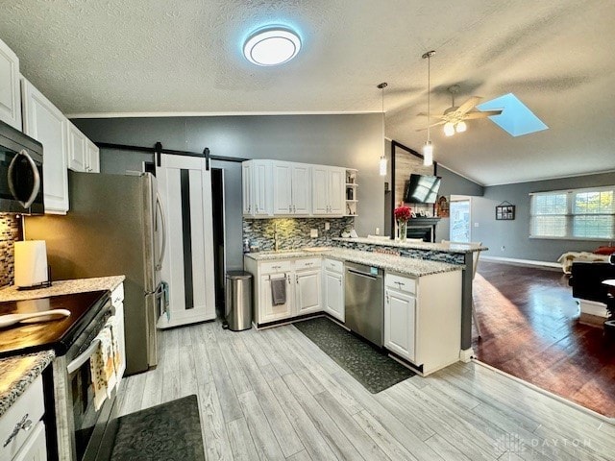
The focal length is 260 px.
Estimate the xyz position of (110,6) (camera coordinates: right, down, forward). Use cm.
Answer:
(-116, -133, 155)

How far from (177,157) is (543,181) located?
966 cm

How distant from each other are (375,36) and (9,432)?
3.14 meters

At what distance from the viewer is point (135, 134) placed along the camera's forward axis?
130 inches

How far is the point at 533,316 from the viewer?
3682 millimetres

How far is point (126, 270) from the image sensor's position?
2.31 m

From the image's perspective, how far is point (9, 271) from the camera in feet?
6.25

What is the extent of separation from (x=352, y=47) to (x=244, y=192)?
220 cm

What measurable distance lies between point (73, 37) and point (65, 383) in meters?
2.11

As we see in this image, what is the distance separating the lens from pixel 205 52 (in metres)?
2.12

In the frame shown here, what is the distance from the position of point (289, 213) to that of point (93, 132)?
2.57m

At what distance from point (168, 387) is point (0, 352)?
1.60 m

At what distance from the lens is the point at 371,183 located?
4.89 metres

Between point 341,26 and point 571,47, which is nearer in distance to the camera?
point 341,26

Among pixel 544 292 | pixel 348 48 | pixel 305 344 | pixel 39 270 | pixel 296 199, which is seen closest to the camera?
pixel 39 270

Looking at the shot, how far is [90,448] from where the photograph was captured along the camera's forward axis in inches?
49.1

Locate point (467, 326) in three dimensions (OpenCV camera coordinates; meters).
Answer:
(1.58, 0.94, 2.58)

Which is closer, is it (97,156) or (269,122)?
(97,156)

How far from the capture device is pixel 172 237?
3.40m

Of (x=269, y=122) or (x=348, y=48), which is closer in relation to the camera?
(x=348, y=48)

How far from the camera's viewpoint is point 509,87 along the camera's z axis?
13.4 feet

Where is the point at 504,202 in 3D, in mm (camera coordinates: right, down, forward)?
(6452, -931, 8594)

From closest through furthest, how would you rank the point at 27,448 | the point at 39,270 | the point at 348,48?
the point at 27,448, the point at 39,270, the point at 348,48
